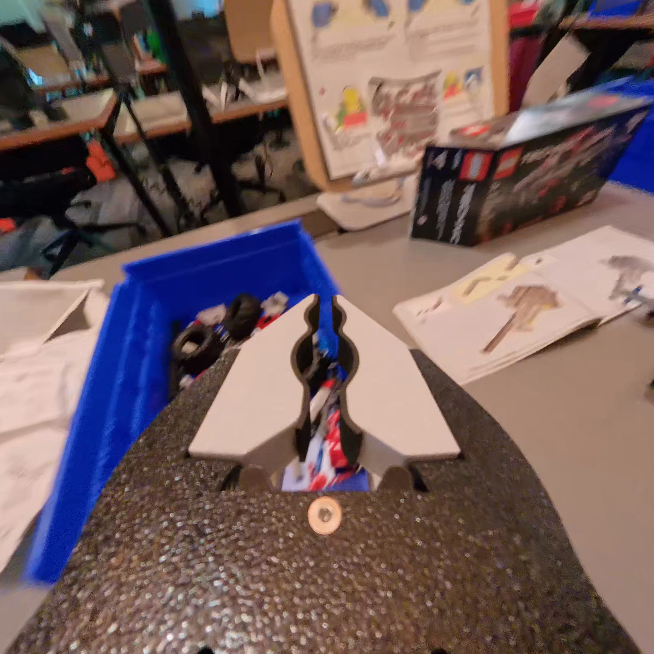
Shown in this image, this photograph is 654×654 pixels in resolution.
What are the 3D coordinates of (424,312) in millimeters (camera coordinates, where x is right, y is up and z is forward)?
(125, 19, 352)

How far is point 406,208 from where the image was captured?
1.707 ft

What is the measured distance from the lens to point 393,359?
0.304ft

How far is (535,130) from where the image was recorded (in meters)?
0.344

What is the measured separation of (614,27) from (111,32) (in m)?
3.442

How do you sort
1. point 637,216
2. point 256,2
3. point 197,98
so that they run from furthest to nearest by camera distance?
point 256,2
point 197,98
point 637,216

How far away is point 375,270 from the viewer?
16.37 inches

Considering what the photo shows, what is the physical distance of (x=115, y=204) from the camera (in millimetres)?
2442

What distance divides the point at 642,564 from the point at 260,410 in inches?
11.56

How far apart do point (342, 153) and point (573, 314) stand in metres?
0.346

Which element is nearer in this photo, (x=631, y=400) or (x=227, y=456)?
(x=227, y=456)

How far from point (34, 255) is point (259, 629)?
2964 mm

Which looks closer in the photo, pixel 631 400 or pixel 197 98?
pixel 631 400

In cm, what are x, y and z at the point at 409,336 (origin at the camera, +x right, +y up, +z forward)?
(10.0, -1.2, 33.0)

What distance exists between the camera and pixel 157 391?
0.276 metres

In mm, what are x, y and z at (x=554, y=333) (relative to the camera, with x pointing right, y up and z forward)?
(243, -7, 293)

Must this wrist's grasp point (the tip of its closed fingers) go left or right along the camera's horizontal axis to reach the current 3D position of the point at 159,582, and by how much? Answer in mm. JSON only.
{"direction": "left", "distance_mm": 26}

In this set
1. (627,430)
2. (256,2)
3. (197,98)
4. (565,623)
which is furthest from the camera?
(256,2)

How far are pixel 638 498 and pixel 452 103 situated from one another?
50.6 cm

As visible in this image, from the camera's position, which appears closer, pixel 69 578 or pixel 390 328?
pixel 69 578

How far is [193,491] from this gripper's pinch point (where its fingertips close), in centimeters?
11.1

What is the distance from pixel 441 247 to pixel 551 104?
0.823 ft

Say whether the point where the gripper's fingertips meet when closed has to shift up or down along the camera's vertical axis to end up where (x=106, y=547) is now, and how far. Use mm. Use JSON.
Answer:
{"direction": "down", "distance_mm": 54}

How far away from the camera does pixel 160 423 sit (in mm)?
71

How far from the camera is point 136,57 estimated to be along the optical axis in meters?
2.846

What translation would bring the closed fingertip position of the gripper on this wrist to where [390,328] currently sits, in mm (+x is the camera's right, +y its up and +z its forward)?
(79, -17, 189)

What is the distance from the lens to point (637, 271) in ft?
1.172
